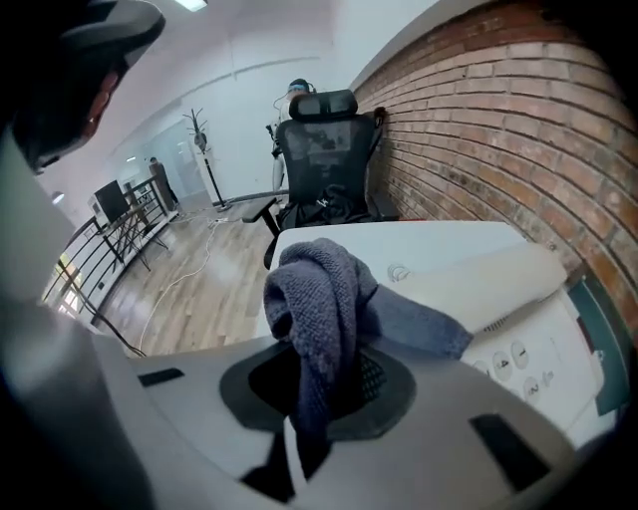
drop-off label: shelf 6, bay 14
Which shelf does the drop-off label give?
The label gives shelf 6.
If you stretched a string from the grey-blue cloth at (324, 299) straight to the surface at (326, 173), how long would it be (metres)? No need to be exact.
0.9 metres
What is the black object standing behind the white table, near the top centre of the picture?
It is an office chair with a mesh back and a headrest.
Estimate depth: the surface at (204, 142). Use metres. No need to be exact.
1.8 metres
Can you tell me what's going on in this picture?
A gripper is close to a crumpled cloth beside a white table, with an office chair, a brick wall and a wood-look floor in the room behind.
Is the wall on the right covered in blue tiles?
No, the wall on the right is made of reddish-brown brick.
